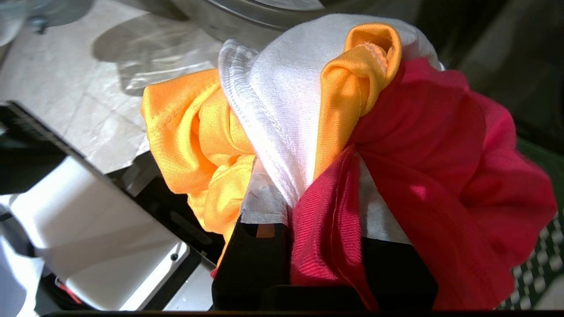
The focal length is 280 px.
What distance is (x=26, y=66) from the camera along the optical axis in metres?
1.183

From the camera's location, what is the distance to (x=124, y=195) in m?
0.482

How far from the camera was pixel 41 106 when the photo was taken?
113.4 cm

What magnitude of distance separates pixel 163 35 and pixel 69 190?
2.408 feet

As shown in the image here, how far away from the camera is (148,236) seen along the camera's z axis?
45.9cm

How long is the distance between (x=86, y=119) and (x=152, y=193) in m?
0.630

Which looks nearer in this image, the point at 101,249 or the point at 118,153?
the point at 101,249

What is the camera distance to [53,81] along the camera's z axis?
3.720ft

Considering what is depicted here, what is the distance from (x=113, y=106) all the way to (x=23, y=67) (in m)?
0.527

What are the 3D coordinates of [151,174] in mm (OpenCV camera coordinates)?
(-305, 34, 660)

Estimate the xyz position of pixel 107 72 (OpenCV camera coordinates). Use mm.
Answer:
(-662, -328, 1064)

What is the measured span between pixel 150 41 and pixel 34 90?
56.7cm

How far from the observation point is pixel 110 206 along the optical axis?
471mm

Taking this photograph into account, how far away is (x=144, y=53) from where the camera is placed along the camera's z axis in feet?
3.366

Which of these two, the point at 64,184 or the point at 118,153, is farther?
the point at 118,153

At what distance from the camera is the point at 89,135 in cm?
105.2

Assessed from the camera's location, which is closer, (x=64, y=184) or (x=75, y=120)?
(x=64, y=184)
